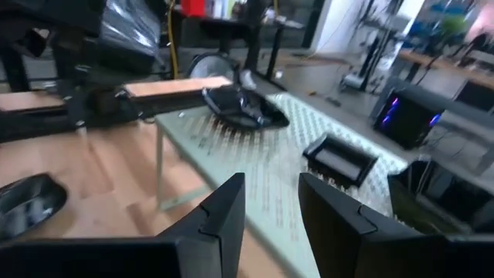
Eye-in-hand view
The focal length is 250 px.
Prompt: Give me the side offset to the wavy-edged black dish @ <33, 197>, measured from the fingertips.
Response: Left by 28.1 centimetres

Prompt: Would the gripper still be short of the wavy-edged black dish @ <33, 197> after advancing 30 centimetres in the direction it points? Return a boolean.
Response: False

Prompt: State the up/down offset of the wavy-edged black dish @ <33, 197> from the gripper's pointing line in the end effector's frame.
Response: Down by 11.9 centimetres

